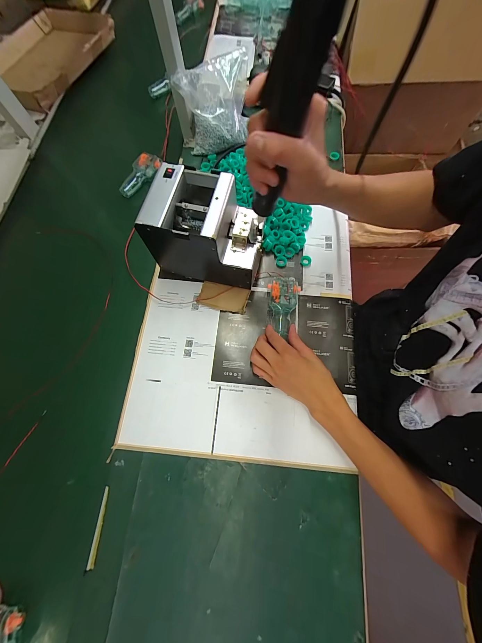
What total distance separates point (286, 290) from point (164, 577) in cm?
48.0

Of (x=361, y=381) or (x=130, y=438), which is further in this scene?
(x=361, y=381)

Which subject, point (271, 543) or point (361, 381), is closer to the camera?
point (271, 543)

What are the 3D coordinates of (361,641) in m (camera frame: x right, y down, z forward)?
(0.160, 0.423, 0.323)

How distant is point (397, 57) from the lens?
0.808 metres

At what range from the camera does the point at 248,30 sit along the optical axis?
765 mm

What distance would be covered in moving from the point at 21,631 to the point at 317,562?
0.420 m

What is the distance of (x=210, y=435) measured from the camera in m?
0.403

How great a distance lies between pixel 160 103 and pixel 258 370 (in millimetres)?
810

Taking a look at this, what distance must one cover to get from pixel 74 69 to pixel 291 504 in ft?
3.887

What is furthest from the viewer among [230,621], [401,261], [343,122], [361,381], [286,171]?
[401,261]

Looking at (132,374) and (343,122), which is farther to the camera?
(343,122)

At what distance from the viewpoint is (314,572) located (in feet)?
1.142

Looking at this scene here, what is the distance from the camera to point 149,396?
0.422m

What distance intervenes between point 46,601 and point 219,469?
0.976 feet

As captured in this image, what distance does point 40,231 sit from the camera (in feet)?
1.825

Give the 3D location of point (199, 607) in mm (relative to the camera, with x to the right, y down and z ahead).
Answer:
(-58, 394, 337)

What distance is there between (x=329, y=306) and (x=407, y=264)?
0.494 metres

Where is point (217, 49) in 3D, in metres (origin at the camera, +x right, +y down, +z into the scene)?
(-0.074, -0.864, 0.776)

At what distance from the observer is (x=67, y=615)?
1.150 feet

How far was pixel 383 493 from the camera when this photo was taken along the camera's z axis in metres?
0.335

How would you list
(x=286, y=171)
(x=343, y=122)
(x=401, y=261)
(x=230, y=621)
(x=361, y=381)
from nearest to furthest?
(x=286, y=171) → (x=230, y=621) → (x=361, y=381) → (x=343, y=122) → (x=401, y=261)

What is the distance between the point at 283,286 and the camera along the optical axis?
464 mm
